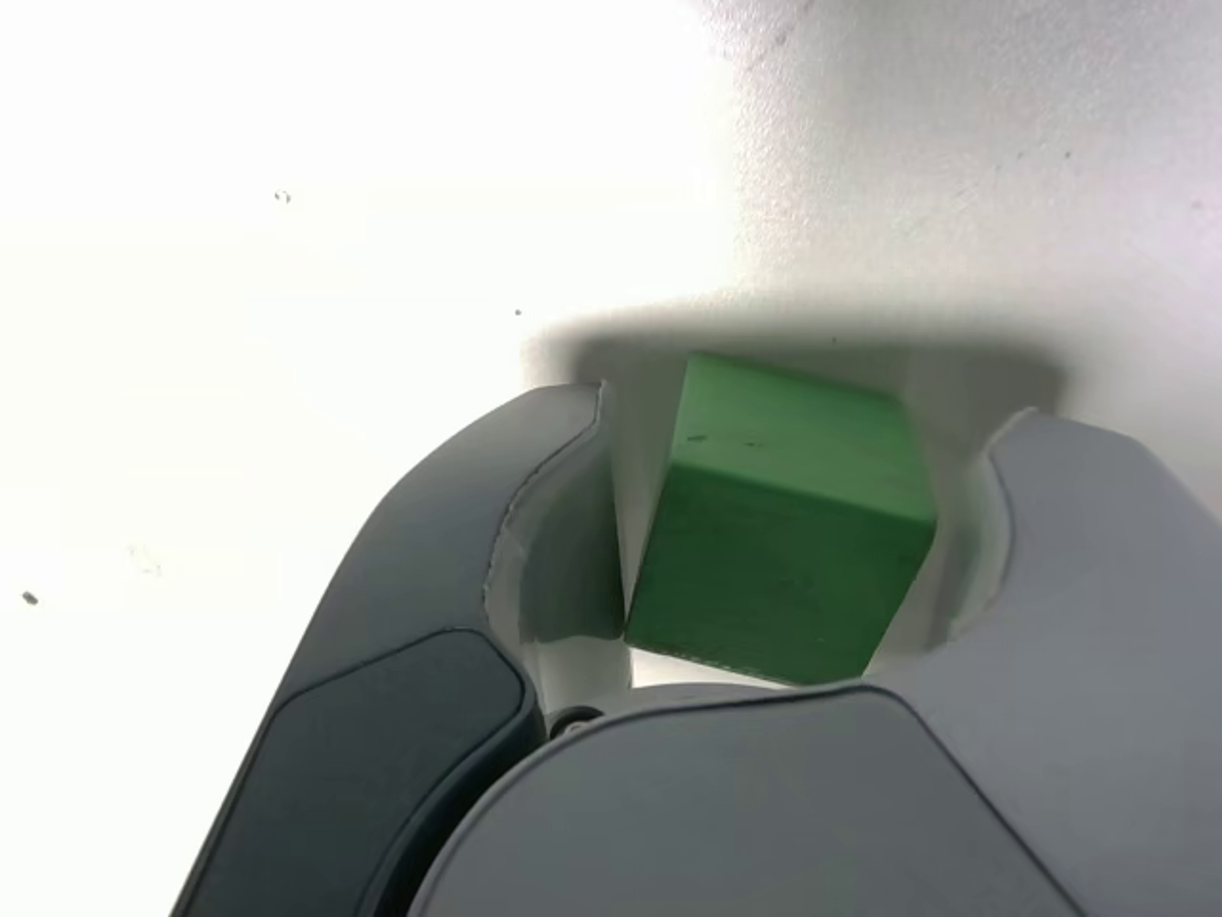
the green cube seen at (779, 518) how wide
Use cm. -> 3.9
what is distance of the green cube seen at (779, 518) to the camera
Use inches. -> 4.2
